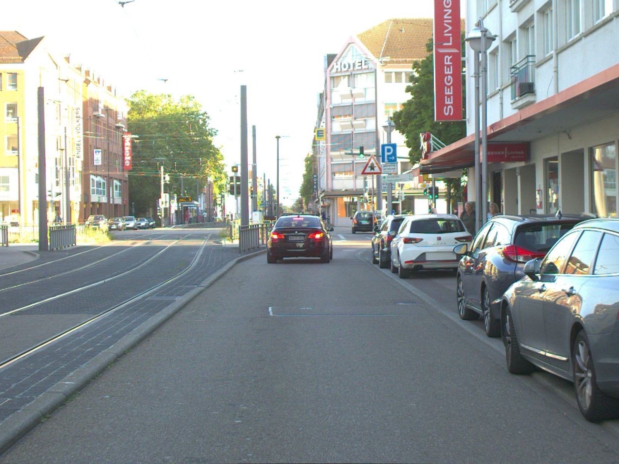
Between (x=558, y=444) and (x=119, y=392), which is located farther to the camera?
(x=119, y=392)

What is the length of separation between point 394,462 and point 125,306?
513 inches

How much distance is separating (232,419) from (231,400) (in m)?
0.95

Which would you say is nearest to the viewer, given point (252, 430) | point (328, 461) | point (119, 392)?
point (328, 461)

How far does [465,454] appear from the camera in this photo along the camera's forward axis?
8.49 meters

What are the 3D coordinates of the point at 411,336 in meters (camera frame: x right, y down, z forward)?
(1.29, 1.31, 16.70)

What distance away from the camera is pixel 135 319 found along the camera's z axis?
59.7ft

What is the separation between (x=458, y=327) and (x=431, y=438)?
9.30 m

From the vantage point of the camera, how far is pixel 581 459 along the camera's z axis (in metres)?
8.37

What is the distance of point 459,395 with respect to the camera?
11.1m

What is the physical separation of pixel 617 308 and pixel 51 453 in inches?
151

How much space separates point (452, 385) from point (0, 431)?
15.0 feet

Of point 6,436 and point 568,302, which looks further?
point 568,302

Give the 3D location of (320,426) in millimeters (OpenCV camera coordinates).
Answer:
(82, 1415, 9728)

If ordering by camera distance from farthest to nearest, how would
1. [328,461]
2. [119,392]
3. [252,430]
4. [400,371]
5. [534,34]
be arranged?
1. [534,34]
2. [400,371]
3. [119,392]
4. [252,430]
5. [328,461]

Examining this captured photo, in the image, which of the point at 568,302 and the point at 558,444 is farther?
the point at 568,302

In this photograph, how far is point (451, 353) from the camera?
14.6 m

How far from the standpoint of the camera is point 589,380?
967 centimetres

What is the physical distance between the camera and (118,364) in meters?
13.0

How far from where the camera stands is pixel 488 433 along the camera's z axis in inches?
366

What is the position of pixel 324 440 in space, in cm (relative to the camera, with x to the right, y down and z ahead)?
(10, 143, 909)

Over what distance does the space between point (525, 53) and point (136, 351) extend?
2870 centimetres

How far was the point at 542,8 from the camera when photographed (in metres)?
36.5
